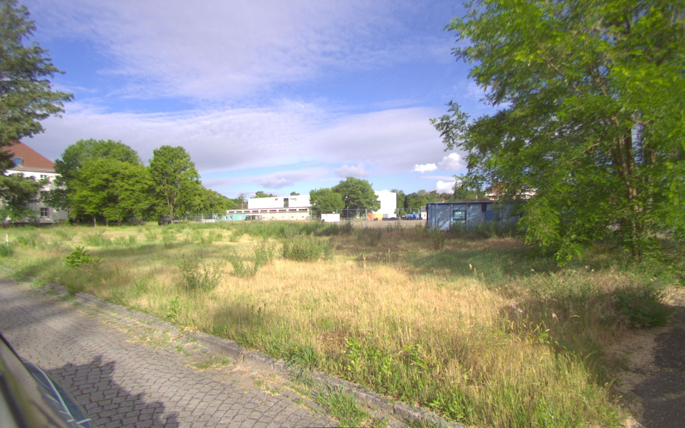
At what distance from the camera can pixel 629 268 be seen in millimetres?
5897

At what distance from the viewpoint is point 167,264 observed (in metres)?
11.3

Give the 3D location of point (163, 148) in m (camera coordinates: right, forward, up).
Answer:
(-24.26, 49.82, 8.77)

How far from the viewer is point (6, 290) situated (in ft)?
26.7

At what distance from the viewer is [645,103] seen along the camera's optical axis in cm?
433

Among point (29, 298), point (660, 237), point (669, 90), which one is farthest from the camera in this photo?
point (29, 298)

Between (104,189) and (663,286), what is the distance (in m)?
67.7

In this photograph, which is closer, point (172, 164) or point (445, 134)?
point (445, 134)

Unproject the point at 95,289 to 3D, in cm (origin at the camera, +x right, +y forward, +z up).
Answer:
(-493, 727, -152)

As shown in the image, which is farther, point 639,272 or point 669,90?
point 639,272

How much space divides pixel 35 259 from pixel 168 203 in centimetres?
4059

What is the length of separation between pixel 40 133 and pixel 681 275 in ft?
196

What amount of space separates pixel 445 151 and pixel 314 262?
15.8 ft

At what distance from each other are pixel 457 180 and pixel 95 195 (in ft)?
210

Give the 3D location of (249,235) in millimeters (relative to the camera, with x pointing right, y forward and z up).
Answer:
(-6003, 24408, -1502)

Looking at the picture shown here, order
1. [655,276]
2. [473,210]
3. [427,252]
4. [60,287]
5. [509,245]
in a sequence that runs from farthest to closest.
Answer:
[473,210], [427,252], [509,245], [60,287], [655,276]

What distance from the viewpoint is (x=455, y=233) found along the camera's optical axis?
16466 millimetres

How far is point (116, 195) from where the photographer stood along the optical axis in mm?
55389

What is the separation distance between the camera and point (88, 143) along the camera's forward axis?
73.1 meters

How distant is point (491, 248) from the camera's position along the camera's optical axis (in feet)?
34.1

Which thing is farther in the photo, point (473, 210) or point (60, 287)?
point (473, 210)

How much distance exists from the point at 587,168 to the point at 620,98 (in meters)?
2.25

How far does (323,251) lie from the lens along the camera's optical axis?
1080 centimetres
